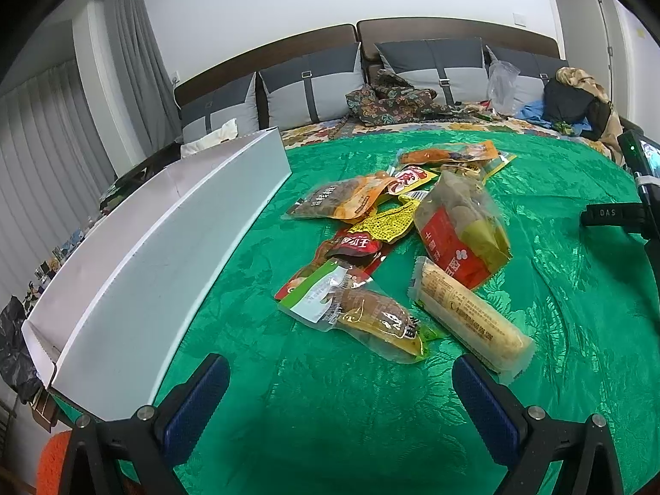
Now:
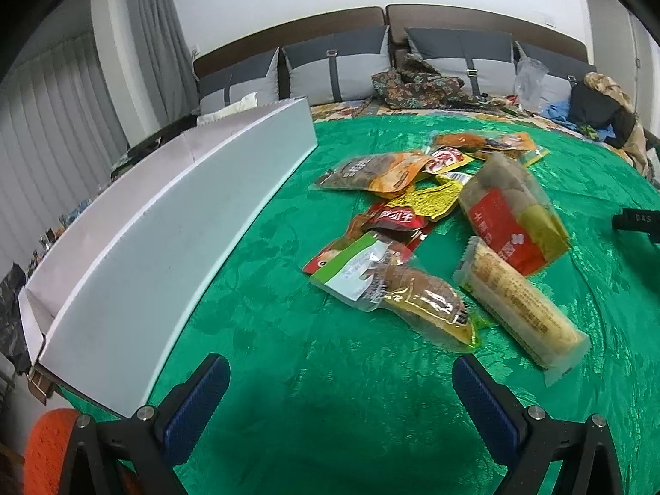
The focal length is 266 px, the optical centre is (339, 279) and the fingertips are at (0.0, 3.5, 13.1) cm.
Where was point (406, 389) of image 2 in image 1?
[364, 397]
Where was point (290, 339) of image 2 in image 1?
[265, 359]
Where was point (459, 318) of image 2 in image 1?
[408, 333]
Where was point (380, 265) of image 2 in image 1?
[338, 289]
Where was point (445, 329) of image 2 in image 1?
[394, 343]
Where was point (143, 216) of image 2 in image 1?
[135, 256]
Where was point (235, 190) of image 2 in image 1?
[214, 225]
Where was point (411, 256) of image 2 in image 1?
[367, 279]
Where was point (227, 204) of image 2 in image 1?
[207, 239]
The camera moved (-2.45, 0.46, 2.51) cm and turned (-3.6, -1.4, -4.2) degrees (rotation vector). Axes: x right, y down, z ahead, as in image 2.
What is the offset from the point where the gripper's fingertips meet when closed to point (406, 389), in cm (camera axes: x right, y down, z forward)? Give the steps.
Match in image 1: (364, 397)
Lens distortion: too large to triangulate
Estimated depth ≈ 14.3 cm
Right of the camera ≈ 3.9 cm
Down from the camera ≈ 6.5 cm
From the fingertips = (right, down, depth) − fingertips = (3.9, 6.5, 14.3) − (0.0, 3.5, 13.1) = (3.9, 3.0, 1.2) cm
If I closed now, would that point be between the fingertips? no
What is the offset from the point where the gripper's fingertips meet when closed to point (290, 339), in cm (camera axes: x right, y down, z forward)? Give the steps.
Match in image 1: (265, 359)
Lens distortion: too large to triangulate
Estimated depth ≈ 18.2 cm
Right of the camera = (x − centre x) × depth ÷ focal length = (290 − 339) × 18.2 ÷ 266 = -3.4 cm
Down from the camera = (y − centre y) × depth ÷ focal length = (339 − 279) × 18.2 ÷ 266 = 4.1 cm
From the fingertips = (right, down, depth) − fingertips = (-3.4, 4.1, 18.2) − (0.0, 3.5, 13.1) = (-3.4, 0.6, 5.1) cm
If I closed now, would that point be between the fingertips? no
